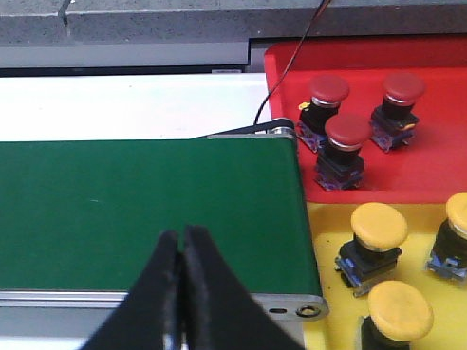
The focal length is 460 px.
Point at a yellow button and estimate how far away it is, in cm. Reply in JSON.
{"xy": [400, 310], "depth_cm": 28.6}
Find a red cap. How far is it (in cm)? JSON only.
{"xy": [327, 87], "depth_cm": 44.1}
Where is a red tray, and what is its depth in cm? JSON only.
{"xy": [441, 165], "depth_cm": 45.9}
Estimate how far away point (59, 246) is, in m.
0.348
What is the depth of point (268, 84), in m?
0.526
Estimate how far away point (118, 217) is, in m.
0.363
